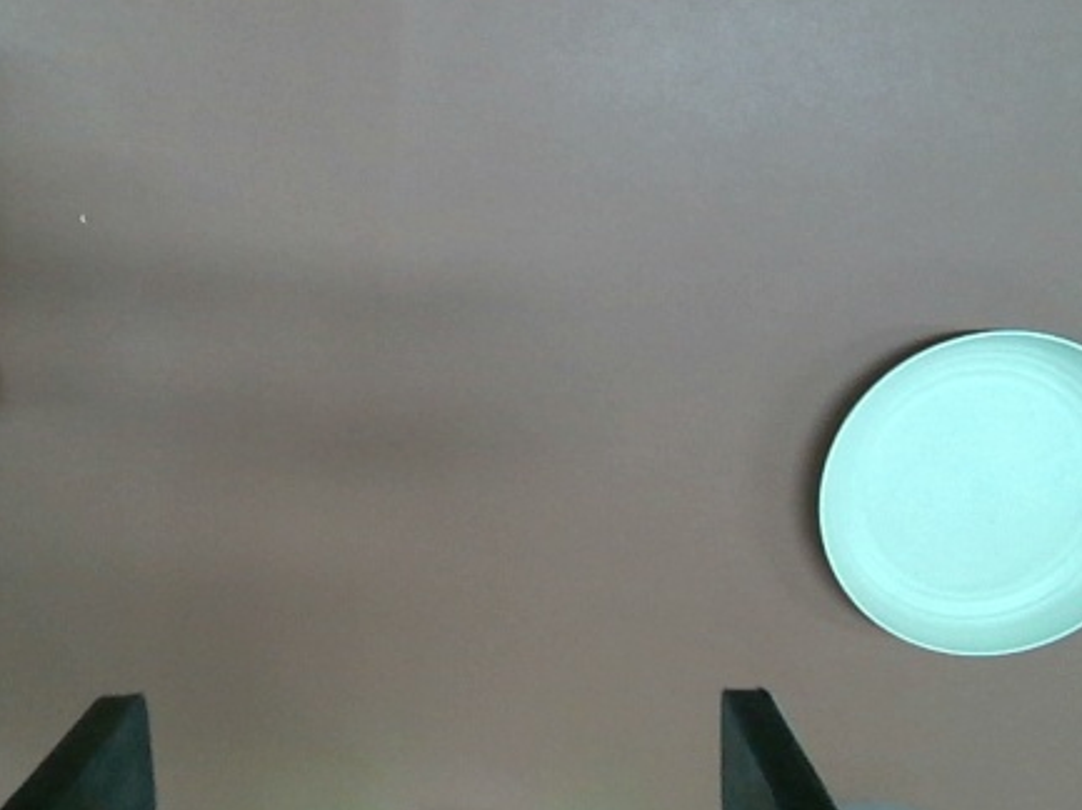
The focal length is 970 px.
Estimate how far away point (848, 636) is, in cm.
67.1
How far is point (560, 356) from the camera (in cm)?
64.2
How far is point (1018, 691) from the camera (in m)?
0.673
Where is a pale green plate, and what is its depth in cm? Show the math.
Pixel: (998, 478)
Endpoints: (995, 331), (995, 653)
Span in the image = 653 - 331 = 322 px
Real span: about 21.9 cm
Depth = focal length * real span / span in the image = 970 * 21.9 / 322 = 66.0 cm
